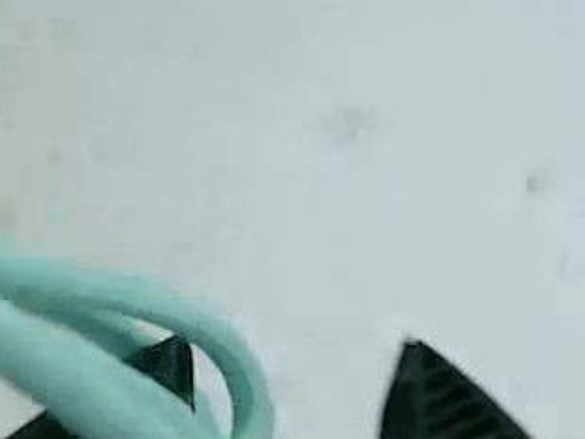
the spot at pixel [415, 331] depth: 39.3 centimetres.
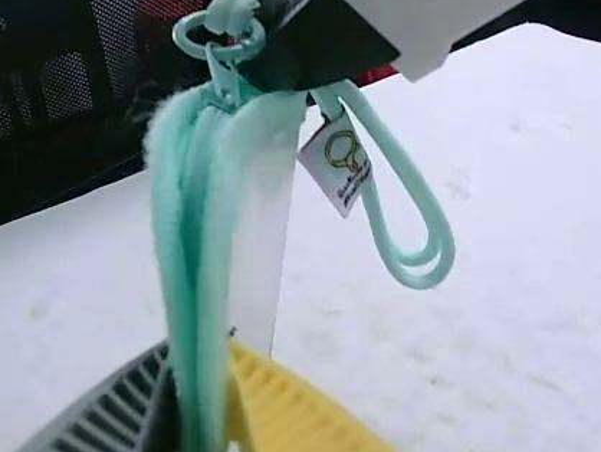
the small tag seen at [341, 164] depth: 22.9 centimetres.
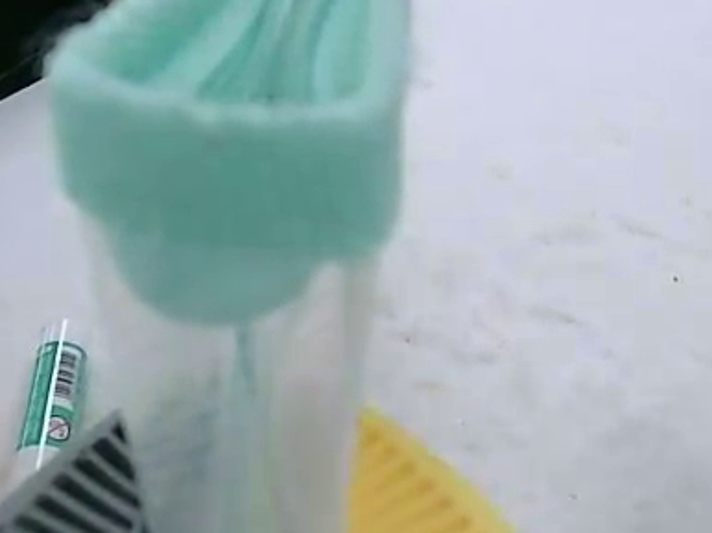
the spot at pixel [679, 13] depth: 46.6 centimetres.
